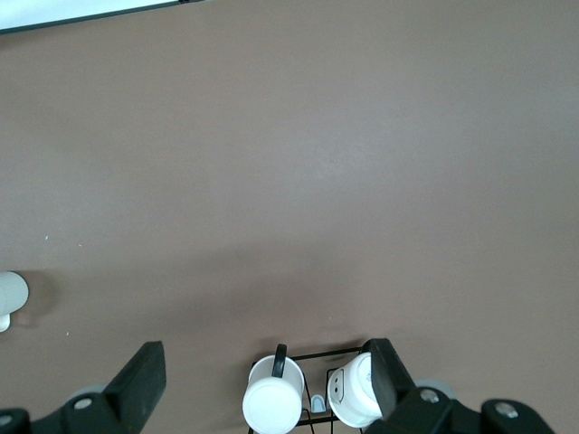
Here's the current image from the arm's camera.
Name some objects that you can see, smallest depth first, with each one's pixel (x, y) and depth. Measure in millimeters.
- white mug: [272, 400], 516 mm
- white mug: [352, 398], 518 mm
- white mug: [14, 289], 617 mm
- black wire rack: [309, 419], 630 mm

